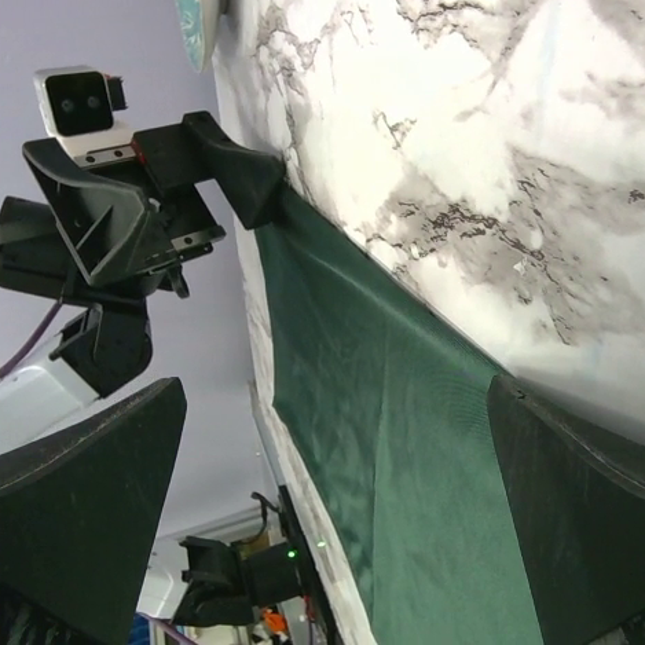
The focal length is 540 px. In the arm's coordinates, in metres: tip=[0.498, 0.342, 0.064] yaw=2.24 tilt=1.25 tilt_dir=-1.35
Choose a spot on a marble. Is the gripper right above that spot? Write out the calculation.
Marble: pixel (563, 160)
Going straight down, the gripper lands at: (474, 359)
Error right in the picture ≈ 0.027 m
Error up in the picture ≈ 0.063 m
Picture right, in the arm's axes = (cos(yaw), sin(yaw)) = (cos(2.24), sin(2.24)) = (-0.620, 0.784)
Picture up, in the arm's axes = (-sin(yaw), cos(yaw)) = (-0.784, -0.620)
Move = error right × picture right + error up × picture up = 0.027 × (-0.620, 0.784) + 0.063 × (-0.784, -0.620) = (-0.066, -0.018) m
New position = tip + move = (0.498, 0.342) + (-0.066, -0.018) = (0.432, 0.324) m
Distance to move = √((-0.066)² + (-0.018)²) = 0.068 m
Lined up (within 0.02 m)? 0.068 ≥ 0.02, so no
